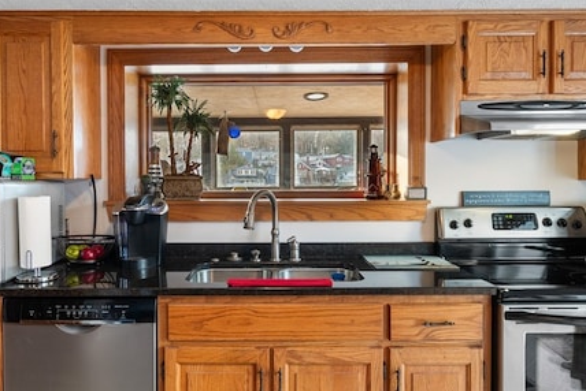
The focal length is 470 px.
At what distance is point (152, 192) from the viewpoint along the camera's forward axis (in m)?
2.17

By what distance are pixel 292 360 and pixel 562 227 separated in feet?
5.07

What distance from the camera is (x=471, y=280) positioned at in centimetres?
188

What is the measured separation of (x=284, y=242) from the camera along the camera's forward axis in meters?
2.44

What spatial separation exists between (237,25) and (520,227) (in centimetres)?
169

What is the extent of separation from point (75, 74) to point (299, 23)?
1.03 m

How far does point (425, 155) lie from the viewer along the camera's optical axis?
2.43m

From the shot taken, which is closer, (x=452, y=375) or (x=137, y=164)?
(x=452, y=375)

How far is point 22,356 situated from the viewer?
5.93 feet

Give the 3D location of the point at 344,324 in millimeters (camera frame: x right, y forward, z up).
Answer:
(196, 1806, -491)

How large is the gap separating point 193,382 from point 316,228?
967 millimetres

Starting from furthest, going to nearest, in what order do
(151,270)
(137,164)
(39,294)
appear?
(137,164) > (151,270) > (39,294)

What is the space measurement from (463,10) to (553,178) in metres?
1.02

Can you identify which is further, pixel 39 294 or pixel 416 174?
pixel 416 174

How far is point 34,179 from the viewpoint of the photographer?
2.07 m

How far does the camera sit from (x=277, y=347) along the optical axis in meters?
1.81

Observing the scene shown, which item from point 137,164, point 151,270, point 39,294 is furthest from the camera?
point 137,164

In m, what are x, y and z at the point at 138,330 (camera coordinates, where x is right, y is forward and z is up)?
(-0.58, 1.80, -0.51)

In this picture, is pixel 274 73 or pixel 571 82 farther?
pixel 274 73

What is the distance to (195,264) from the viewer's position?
91.5 inches

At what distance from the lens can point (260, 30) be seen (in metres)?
2.06

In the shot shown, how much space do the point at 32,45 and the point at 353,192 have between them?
1.70 m

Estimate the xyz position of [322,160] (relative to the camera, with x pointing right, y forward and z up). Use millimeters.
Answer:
(164, 2602, 195)
